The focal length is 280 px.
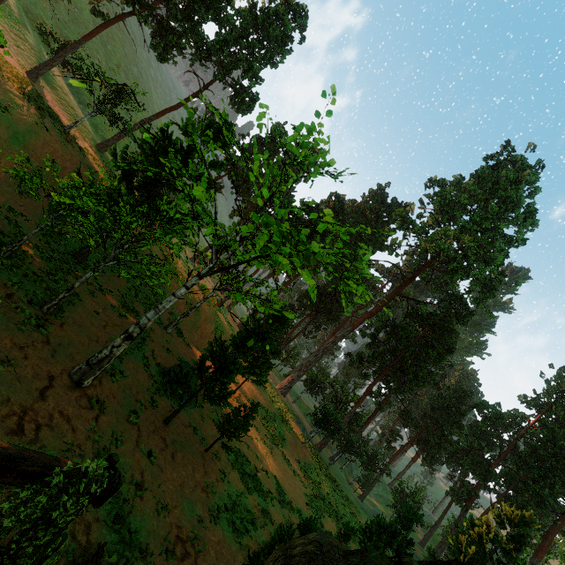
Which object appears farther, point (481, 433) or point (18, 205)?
point (481, 433)

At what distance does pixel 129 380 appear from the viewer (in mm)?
13766

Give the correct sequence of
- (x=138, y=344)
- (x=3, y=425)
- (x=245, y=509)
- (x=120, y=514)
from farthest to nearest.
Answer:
(x=138, y=344)
(x=245, y=509)
(x=120, y=514)
(x=3, y=425)

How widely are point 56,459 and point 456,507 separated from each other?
356 ft

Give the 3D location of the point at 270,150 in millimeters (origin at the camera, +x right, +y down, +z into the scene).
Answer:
(-1755, -19432, 41594)

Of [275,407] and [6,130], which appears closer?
[6,130]

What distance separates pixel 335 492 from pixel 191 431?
20825mm

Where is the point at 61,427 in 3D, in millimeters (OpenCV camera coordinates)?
(-6825, 4482, 8719)

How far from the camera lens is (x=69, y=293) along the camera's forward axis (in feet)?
40.1

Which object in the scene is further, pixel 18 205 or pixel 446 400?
pixel 446 400

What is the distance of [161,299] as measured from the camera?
26219 millimetres

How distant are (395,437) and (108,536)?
49.7 meters

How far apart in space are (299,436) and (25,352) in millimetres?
29997

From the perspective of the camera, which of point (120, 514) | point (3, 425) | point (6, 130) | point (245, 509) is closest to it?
point (3, 425)

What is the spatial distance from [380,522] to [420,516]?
241 centimetres

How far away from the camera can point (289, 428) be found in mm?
31375

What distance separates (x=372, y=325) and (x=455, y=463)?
26.6 m

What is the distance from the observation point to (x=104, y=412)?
1085cm

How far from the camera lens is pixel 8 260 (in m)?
12.5

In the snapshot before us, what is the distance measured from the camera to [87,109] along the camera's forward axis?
36625mm

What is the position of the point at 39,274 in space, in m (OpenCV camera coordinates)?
(-11.68, -0.36, 13.56)

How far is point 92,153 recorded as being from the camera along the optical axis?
29750 mm

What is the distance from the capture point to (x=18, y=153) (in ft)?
60.4
